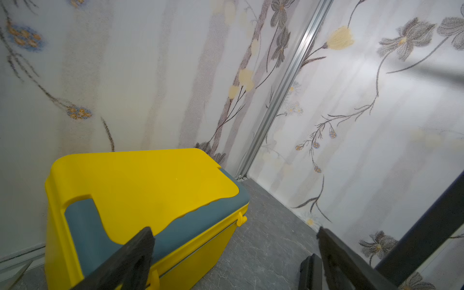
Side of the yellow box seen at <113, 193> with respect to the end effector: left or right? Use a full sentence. The yellow box seen at <113, 193> lies to the gripper's left.
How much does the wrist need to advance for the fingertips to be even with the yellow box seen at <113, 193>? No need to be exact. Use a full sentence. To be level with the yellow box seen at <113, 193>, the gripper must still advance 2 in.
